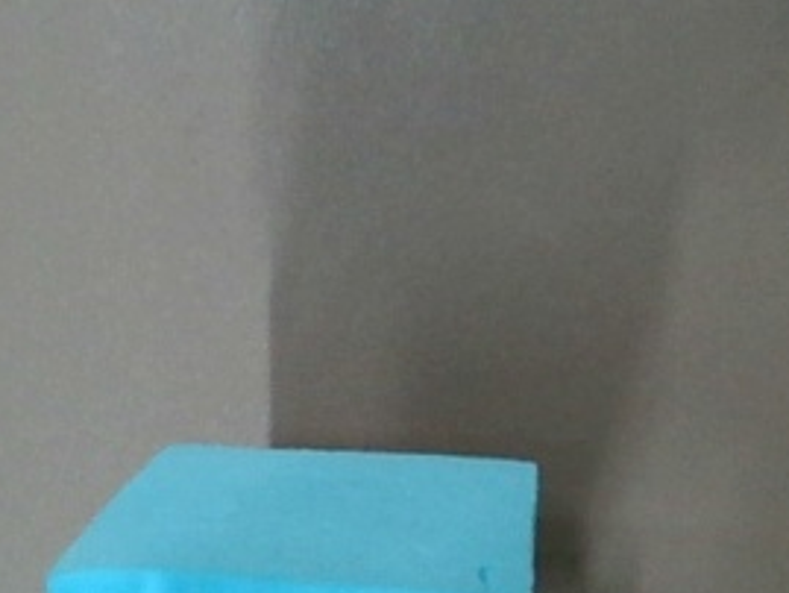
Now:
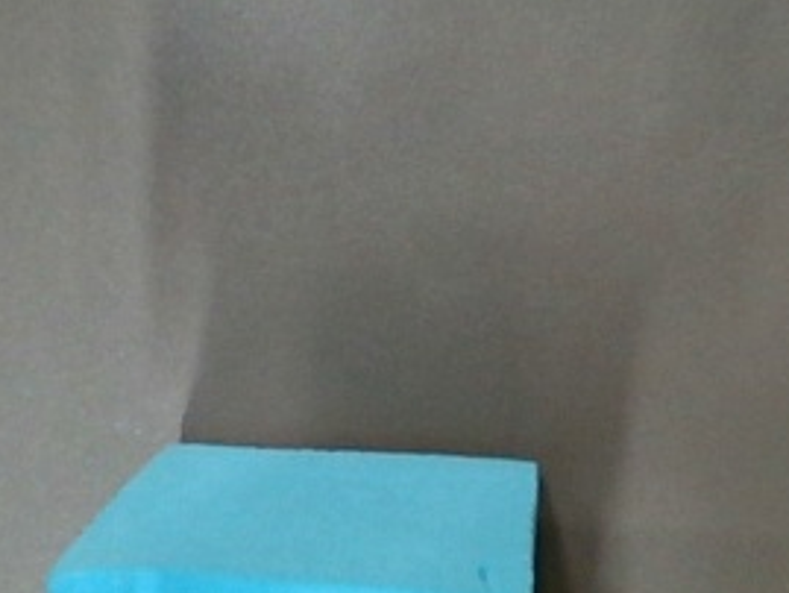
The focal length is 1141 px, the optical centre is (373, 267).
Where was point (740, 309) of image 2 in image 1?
[738, 340]
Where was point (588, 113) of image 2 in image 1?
[610, 172]
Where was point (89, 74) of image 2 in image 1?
[188, 134]
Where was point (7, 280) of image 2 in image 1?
[114, 305]
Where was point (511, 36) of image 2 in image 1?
[547, 107]
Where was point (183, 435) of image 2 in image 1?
[261, 440]
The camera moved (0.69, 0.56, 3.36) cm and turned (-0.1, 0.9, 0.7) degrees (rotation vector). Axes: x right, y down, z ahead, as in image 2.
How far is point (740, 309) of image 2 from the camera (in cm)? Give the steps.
In image 1: (738, 340)
Lens distortion: small
Corrected for the turn = (738, 340) rotated by (0.1, -0.9, -0.7) degrees = (719, 333)
Parallax in y = 333 - 309 = 24 px
Pixels from centre = 333 - 267 = 66 px
Depth = (focal length * move down - pixels from centre * move ahead) / parallax = (1141 * 0.56 - 66 * 3.36) / 24 = (638.96 - 221.76) / 24 = 417.2 / 24 = 17.4 cm
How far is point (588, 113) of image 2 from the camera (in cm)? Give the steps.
In image 1: (610, 172)
Lens distortion: small
Corrected for the turn = (610, 172) rotated by (0.1, -0.9, -0.7) degrees = (590, 168)
Parallax in y = 168 - 113 = 55 px
Pixels from centre = 168 - 267 = -99 px
Depth = (focal length * move down - pixels from centre * move ahead) / parallax = (1141 * 0.56 - (-99) * 3.36) / 55 = (638.96 - (-332.64)) / 55 = 971.6 / 55 = 17.7 cm
